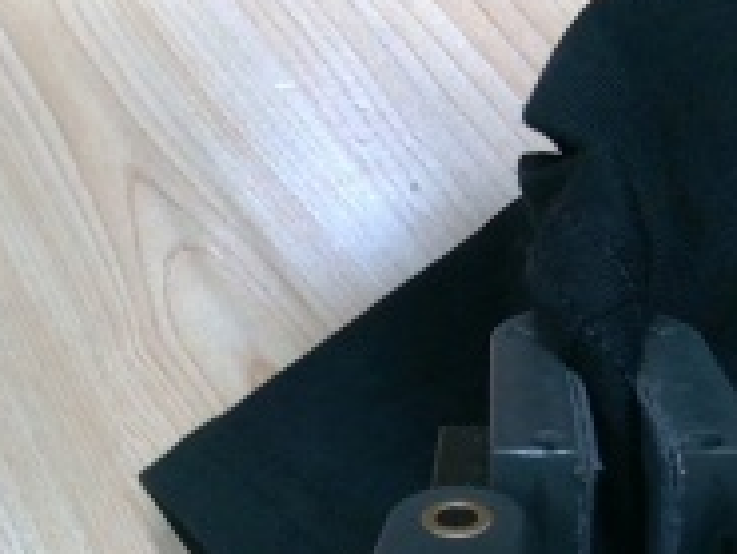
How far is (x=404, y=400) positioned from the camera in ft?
0.690

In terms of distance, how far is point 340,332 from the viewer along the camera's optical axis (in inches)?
8.67

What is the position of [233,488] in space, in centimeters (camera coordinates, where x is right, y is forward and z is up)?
(-3.0, 20.4, -4.9)

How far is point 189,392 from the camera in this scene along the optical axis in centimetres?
23.0

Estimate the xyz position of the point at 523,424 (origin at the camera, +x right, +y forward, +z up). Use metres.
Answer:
(0.015, 0.084, -0.015)

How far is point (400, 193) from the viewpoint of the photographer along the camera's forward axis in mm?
254

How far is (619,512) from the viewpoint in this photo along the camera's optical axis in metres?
0.086

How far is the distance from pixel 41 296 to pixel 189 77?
0.081 metres

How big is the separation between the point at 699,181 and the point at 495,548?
0.251 feet

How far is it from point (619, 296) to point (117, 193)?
7.52 inches

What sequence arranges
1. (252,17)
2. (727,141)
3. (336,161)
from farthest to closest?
1. (252,17)
2. (336,161)
3. (727,141)

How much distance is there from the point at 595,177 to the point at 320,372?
0.388 feet

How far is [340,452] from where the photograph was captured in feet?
0.677

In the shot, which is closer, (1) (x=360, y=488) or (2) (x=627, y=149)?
(2) (x=627, y=149)

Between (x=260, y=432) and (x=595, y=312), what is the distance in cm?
12.4

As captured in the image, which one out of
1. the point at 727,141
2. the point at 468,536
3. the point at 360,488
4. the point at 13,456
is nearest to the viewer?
the point at 468,536

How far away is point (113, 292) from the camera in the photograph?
0.807 feet

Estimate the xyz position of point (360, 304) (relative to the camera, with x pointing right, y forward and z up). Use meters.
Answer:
(-0.001, 0.237, -0.008)

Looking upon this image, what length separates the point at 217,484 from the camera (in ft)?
0.670

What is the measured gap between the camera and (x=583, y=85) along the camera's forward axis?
0.124 metres

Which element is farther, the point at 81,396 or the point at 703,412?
the point at 81,396

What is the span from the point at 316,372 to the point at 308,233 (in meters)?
0.050

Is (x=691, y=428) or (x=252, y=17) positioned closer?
(x=691, y=428)
